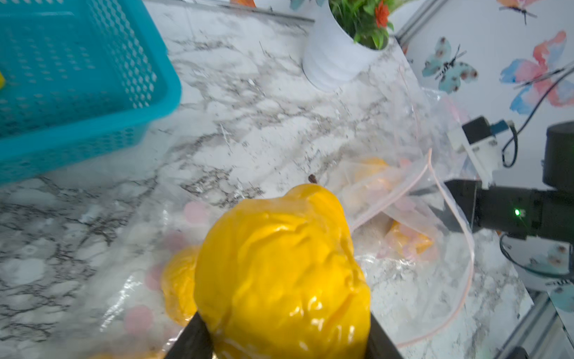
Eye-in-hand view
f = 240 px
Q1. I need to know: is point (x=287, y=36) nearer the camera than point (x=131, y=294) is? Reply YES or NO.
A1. NO

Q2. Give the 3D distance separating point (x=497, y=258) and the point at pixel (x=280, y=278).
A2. Looks like 0.705 metres.

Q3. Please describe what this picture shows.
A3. A gripper holds a shiny yellow object above a marble-patterned surface with clear plastic bags, a teal basket and a white pot of greenery, while a dark robotic arm is visible at the right.

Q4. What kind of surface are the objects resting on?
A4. The objects are resting on a white surface with a grey marble pattern.

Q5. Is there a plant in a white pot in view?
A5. Yes, there is.

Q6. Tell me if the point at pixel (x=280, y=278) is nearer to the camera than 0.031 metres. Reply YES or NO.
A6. NO

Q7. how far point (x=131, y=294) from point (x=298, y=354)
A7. Approximately 0.244 metres.

